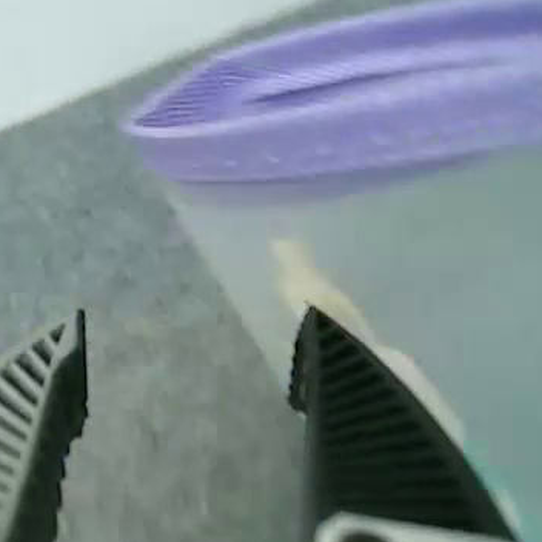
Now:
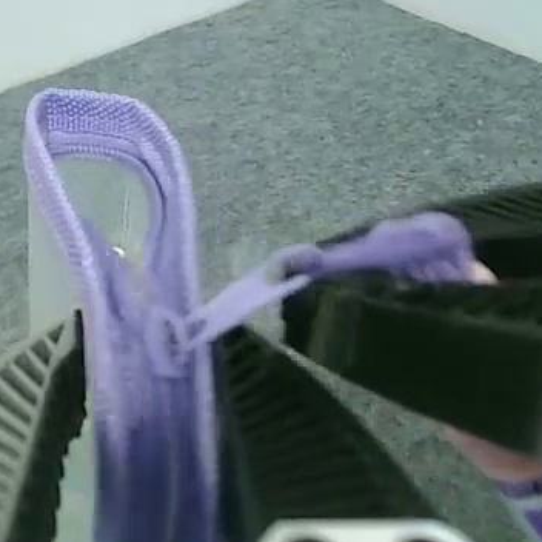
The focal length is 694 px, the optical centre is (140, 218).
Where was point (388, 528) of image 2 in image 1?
on the gripper
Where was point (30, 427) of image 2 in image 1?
on the gripper
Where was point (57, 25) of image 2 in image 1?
out of view
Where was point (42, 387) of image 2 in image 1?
on the gripper
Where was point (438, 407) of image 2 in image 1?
on the gripper
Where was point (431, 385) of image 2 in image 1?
on the gripper
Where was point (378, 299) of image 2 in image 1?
on the gripper
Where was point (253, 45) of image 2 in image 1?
out of view
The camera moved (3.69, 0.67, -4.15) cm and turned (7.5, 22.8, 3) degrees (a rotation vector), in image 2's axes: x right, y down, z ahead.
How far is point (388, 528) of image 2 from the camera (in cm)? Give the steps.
In image 1: it moves with the camera, so can't triangulate
Depth ≈ 7.7 cm
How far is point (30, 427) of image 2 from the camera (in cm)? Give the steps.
In image 1: it moves with the camera, so can't triangulate
Depth ≈ 9.6 cm
